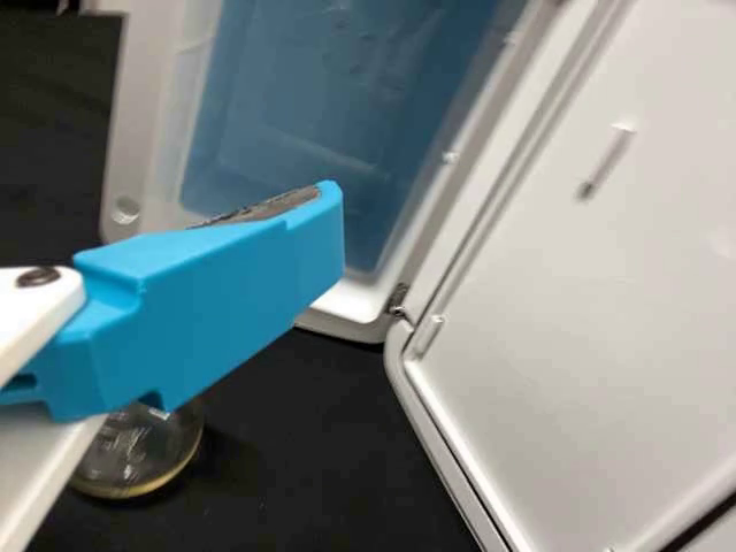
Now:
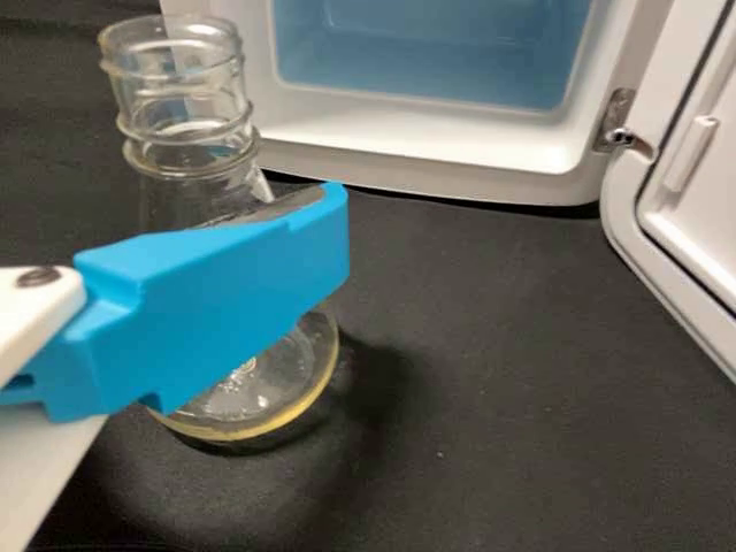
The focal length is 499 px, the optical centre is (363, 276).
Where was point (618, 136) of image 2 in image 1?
[397, 311]
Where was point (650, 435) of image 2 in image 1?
[384, 501]
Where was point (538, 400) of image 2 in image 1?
[325, 476]
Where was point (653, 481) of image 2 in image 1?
[380, 528]
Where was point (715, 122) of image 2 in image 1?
[442, 320]
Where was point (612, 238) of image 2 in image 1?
[387, 371]
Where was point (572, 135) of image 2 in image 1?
[375, 296]
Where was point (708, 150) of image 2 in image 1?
[438, 334]
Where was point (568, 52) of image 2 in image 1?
[382, 237]
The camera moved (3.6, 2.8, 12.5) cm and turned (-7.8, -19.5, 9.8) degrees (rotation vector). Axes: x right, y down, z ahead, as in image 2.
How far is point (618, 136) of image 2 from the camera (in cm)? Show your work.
Same point in image 1: (397, 311)
Lens distortion: small
Corrected for the turn = (397, 311) rotated by (7.8, 19.5, -9.8) degrees = (578, 220)
Parallax in y = 220 - 136 = 84 px
Pixels from centre = 220 - 276 = -56 px
Depth = (focal length * move down - pixels from centre * move ahead) / parallax = (499 * 2.8 - (-56) * 12.5) / 84 = (1397.2 - (-700)) / 84 = 2097.2 / 84 = 25.0 cm
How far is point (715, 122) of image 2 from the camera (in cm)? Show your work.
Same point in image 1: (442, 320)
Lens distortion: small
Corrected for the turn = (442, 320) rotated by (7.8, 19.5, -9.8) degrees = (634, 221)
Parallax in y = 221 - 122 = 99 px
Pixels from centre = 221 - 276 = -55 px
Depth = (focal length * move down - pixels from centre * move ahead) / parallax = (499 * 2.8 - (-55) * 12.5) / 99 = (1397.2 - (-687.5)) / 99 = 2084.7 / 99 = 21.1 cm
